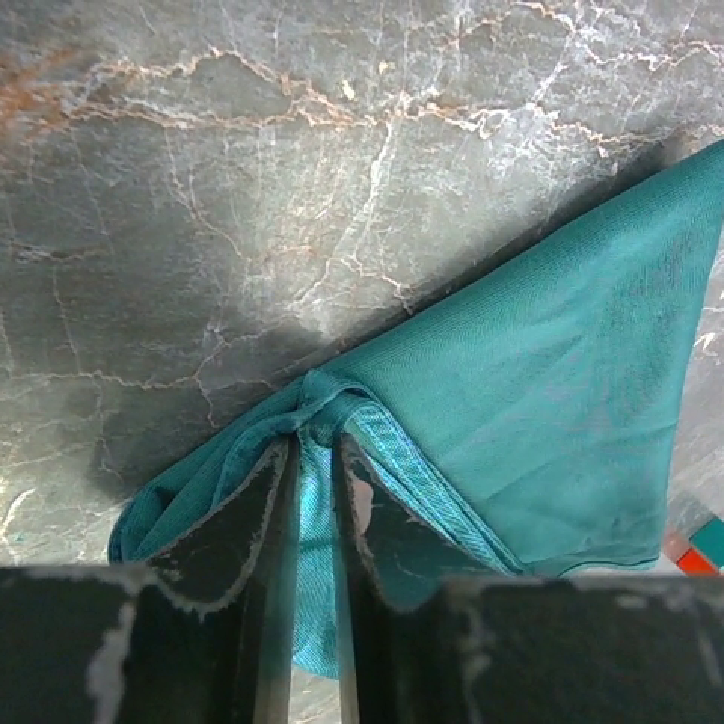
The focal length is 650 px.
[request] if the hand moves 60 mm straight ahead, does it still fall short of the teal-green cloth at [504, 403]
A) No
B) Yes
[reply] A
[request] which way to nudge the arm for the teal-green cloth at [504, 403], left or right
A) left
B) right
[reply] B
